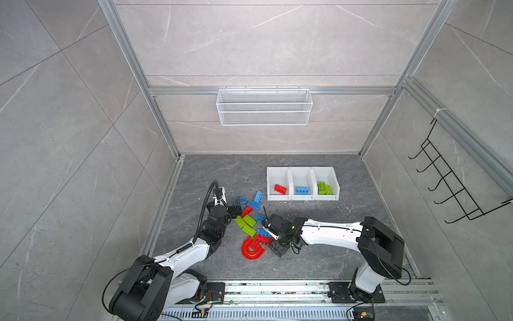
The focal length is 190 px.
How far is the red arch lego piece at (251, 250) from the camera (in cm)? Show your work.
Real size ≈ 9.6 cm
Edges: (243, 241), (259, 258)
Size in pixels = sqrt((259 - 243)^2 + (258 - 241)^2) = 23 px
Depth = focal length * real size / size in pixels = 190 * 9.6 / 23 = 79.3 cm
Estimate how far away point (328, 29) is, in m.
0.755
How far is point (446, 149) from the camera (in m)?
0.720
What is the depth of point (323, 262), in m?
0.826
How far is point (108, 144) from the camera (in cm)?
71.9
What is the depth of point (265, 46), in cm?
79.7
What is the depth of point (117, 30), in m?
0.739
